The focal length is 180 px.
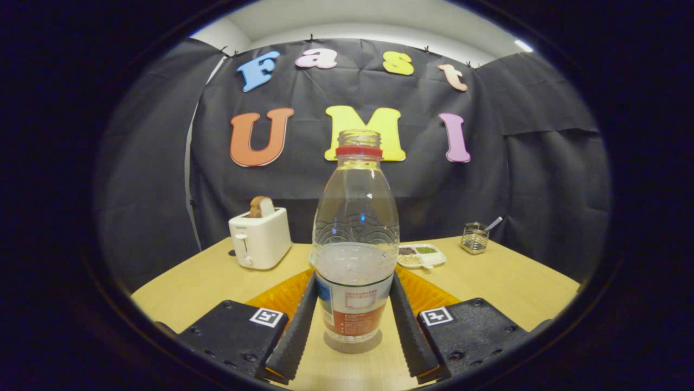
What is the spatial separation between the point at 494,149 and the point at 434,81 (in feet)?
1.94

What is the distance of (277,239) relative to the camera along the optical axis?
48.1 centimetres

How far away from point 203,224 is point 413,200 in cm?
101.9

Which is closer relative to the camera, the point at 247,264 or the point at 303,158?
the point at 247,264

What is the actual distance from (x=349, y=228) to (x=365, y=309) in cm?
6.8

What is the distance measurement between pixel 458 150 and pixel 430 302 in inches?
35.34

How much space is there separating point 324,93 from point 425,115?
0.51m

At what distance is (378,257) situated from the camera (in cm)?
9.9

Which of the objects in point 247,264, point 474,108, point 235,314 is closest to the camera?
point 235,314

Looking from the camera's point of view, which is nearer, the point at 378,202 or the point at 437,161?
the point at 378,202

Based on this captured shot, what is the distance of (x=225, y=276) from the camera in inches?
13.83

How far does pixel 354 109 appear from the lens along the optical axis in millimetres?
698

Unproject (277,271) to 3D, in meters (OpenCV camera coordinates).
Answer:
(-0.205, 0.217, 0.425)

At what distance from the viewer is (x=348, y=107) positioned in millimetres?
689

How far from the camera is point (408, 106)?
2.378 ft

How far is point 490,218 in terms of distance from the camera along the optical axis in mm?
793

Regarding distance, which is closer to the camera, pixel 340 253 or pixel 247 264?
pixel 340 253

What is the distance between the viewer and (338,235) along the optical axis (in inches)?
3.85

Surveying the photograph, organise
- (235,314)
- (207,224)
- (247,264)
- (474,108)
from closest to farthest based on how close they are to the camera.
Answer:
(235,314) < (247,264) < (207,224) < (474,108)

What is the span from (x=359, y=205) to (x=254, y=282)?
42.8cm

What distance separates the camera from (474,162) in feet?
2.49

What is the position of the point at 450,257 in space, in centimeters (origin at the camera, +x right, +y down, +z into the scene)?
(31.9, 20.3, 48.8)

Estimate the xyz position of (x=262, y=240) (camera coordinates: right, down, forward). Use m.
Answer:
(-0.231, 0.112, 0.407)
